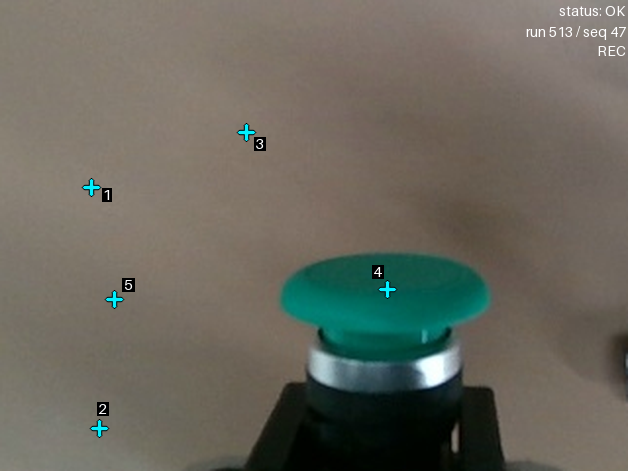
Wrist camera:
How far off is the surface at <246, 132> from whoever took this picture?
298 mm
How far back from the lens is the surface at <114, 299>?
342 mm
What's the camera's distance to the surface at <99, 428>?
370 mm
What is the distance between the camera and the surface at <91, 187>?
325 mm
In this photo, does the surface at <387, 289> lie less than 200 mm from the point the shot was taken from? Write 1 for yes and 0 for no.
1
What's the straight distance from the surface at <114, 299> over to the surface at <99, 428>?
67 mm
